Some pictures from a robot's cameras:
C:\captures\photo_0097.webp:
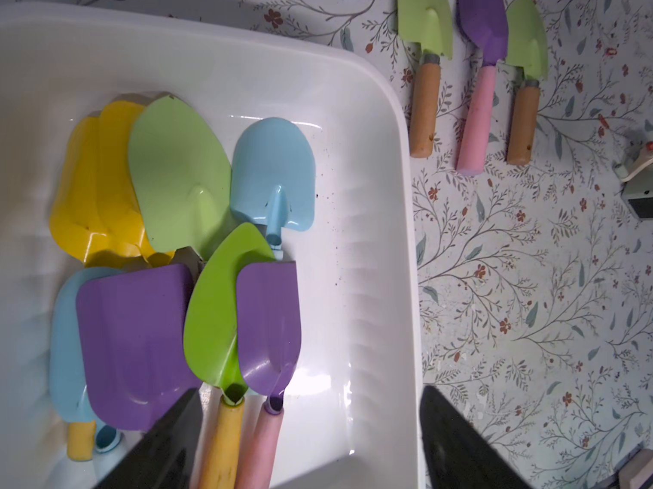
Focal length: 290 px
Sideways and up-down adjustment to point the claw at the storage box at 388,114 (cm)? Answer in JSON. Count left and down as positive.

{"left_cm": -5.5, "down_cm": -6.9}

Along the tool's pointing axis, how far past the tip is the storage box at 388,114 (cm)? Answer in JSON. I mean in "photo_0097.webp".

{"estimate_cm": 15.3}

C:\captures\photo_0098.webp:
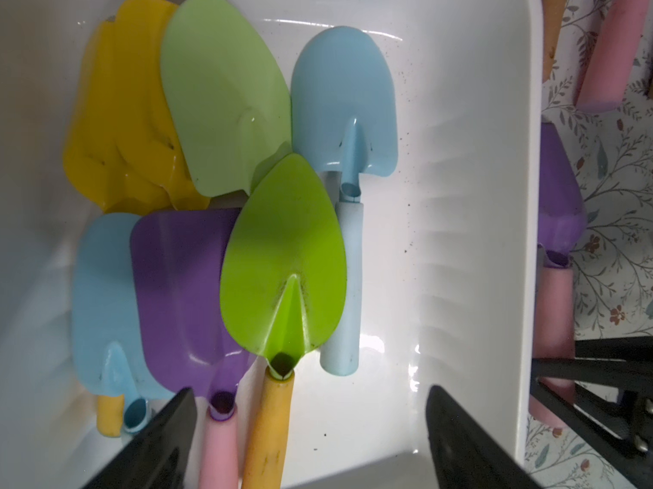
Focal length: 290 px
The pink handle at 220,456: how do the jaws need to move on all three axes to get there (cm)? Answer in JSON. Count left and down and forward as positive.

{"left_cm": 4.8, "down_cm": 8.1, "forward_cm": 2.7}

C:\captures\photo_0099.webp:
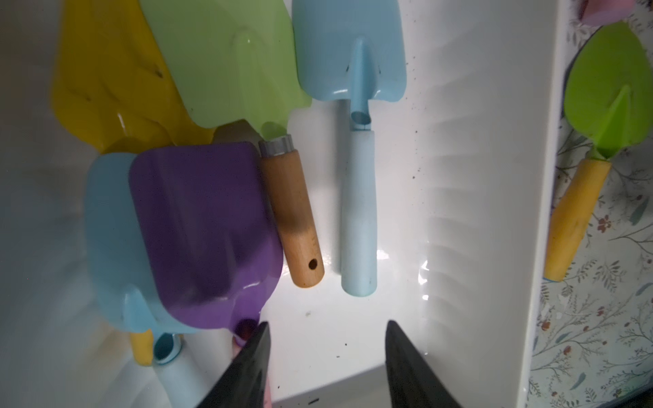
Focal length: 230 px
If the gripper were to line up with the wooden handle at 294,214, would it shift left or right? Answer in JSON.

{"estimate": "left"}

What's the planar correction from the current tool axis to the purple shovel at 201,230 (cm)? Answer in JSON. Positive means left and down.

{"left_cm": 5.8, "down_cm": -3.0}

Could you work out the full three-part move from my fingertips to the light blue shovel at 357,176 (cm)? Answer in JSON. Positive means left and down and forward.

{"left_cm": -1.8, "down_cm": -4.1, "forward_cm": 6.2}

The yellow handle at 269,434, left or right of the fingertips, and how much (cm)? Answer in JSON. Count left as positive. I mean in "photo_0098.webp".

{"left_cm": 2.2}

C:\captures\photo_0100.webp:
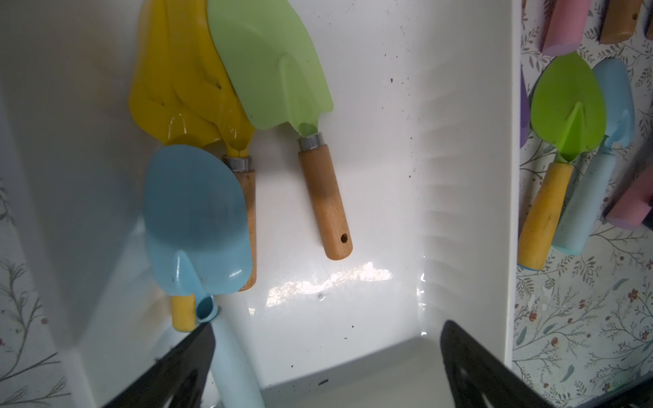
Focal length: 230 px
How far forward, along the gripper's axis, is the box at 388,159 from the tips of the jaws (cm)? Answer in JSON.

{"estimate_cm": 12.7}

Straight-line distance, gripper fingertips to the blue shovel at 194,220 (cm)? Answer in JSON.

{"estimate_cm": 9.4}

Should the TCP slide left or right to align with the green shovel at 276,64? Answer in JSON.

{"estimate": "left"}

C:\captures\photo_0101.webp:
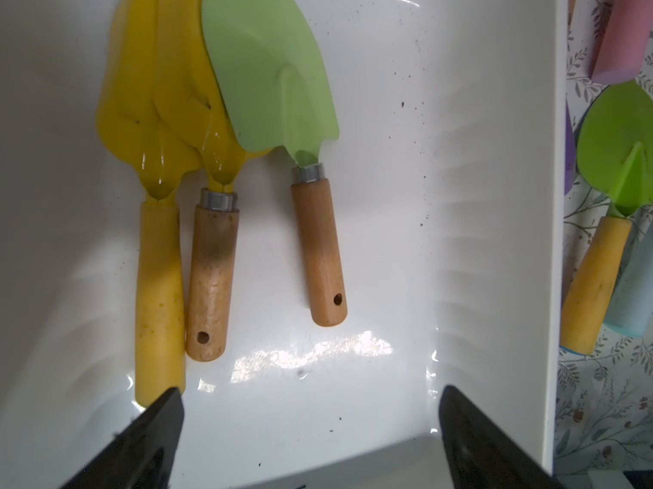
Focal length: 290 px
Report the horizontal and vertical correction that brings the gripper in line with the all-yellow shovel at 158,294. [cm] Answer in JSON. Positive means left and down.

{"left_cm": 7.2, "down_cm": -0.3}

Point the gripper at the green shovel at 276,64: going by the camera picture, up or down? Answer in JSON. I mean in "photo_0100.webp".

{"estimate": "up"}

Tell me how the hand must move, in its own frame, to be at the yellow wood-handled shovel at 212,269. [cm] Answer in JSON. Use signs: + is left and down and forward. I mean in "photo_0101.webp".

{"left_cm": 4.8, "down_cm": -1.1, "forward_cm": 5.8}

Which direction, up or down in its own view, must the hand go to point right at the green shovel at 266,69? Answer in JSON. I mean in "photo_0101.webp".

{"estimate": "up"}

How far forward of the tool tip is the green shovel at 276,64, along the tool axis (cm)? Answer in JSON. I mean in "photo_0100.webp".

{"estimate_cm": 9.7}

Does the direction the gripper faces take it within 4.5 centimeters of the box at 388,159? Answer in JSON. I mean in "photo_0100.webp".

{"estimate": false}

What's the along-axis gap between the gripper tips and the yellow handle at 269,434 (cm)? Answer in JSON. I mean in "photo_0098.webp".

{"estimate_cm": 3.4}

